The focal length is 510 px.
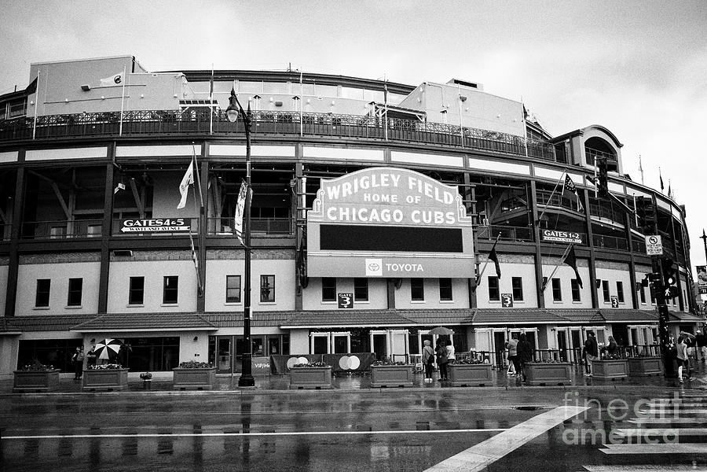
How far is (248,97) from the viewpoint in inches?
1676

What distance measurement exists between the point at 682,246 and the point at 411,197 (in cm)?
4179

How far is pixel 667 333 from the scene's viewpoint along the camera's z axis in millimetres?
22938

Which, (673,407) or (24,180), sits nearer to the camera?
(673,407)

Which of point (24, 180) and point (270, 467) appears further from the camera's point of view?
point (24, 180)

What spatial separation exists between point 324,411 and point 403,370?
736 centimetres

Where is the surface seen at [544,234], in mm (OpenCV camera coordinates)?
(13504, -83, 35906)

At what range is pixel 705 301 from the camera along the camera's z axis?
2297 inches

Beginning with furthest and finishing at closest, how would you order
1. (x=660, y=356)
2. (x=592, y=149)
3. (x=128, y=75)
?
(x=592, y=149) → (x=128, y=75) → (x=660, y=356)

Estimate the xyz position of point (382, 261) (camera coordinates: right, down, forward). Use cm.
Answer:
(180, 156, 3112)

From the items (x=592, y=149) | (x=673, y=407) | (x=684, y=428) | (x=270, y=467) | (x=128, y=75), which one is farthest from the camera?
(x=592, y=149)

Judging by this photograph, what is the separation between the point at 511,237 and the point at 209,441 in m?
31.8

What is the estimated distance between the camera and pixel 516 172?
36.2 metres

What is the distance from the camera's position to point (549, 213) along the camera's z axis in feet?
135

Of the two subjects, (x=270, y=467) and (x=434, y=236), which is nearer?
(x=270, y=467)

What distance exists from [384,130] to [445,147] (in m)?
4.33

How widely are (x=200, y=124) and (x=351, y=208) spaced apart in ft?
36.3

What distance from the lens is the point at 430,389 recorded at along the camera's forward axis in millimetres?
21219

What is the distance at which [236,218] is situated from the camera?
23.5 m

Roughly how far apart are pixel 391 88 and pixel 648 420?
1605 inches

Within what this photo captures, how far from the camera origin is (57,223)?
109 ft

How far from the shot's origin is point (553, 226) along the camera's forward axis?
42719mm

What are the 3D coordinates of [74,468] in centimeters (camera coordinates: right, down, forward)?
(-510, 424, 928)
